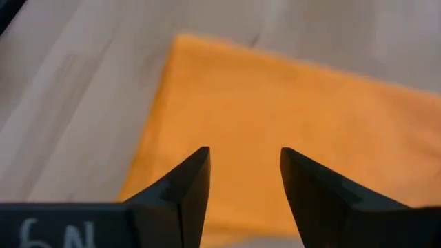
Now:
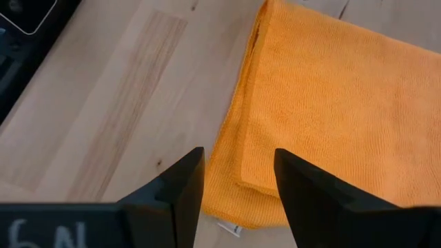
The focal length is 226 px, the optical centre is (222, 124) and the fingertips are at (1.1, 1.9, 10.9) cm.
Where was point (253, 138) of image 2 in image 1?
[162, 167]
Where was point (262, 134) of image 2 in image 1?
[172, 162]
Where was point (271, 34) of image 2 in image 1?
[181, 68]
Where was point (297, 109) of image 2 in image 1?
[207, 135]
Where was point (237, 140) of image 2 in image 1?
[148, 170]
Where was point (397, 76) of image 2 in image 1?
[304, 98]
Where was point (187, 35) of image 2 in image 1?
[99, 75]
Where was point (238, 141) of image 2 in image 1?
[149, 171]
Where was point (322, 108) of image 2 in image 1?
[232, 133]
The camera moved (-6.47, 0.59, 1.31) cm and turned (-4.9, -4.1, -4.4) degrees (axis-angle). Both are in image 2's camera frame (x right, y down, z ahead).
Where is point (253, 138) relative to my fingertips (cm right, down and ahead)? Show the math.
Match in image 1: (162, 167)
Lens distortion: small
With the camera's turn undone = (162, 167) rotated by (4.9, 4.1, 4.4) degrees = (177, 143)
Parallax in x = 177 - 253 = -76 px
Pixels from centre = 177 - 222 = -45 px
Depth = (focal length · move right - pixels from centre · move ahead) / parallax = (226 · (-6.47) - (-45) · 1.31) / (-76) = (-1462.22 - (-58.95)) / (-76) = -1403.27 / (-76) = 18.5 cm
Right of the camera = (x - centre x) · depth / focal length = (253 - 222) · 18.5 / 226 = 2.5 cm
Down from the camera = (y - centre y) · depth / focal length = (138 - 124) · 18.5 / 226 = 1.1 cm
From the fingertips = (right, down, depth) - fingertips = (2.5, 1.1, 18.5) - (1.1, 1.9, 10.9) = (1.4, -0.8, 7.6) cm
Between the fingers? no
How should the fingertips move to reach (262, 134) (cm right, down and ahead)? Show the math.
Match in image 1: (172, 162)
Lens distortion: small
With the camera's turn undone = (172, 162) rotated by (4.9, 4.1, 4.4) degrees = (187, 139)
Parallax in x = 187 - 262 = -75 px
Pixels from centre = 187 - 222 = -35 px
Depth = (focal length · move right - pixels from centre · move ahead) / parallax = (226 · (-6.47) - (-35) · 1.31) / (-75) = (-1462.22 - (-45.85)) / (-75) = -1416.37 / (-75) = 18.9 cm
Right of the camera = (x - centre x) · depth / focal length = (262 - 222) · 18.9 / 226 = 3.3 cm
Down from the camera = (y - centre y) · depth / focal length = (134 - 124) · 18.9 / 226 = 0.8 cm
From the fingertips = (right, down, depth) - fingertips = (3.3, 0.8, 18.9) - (1.1, 1.9, 10.9) = (2.2, -1.1, 8.0) cm
Between the fingers? no
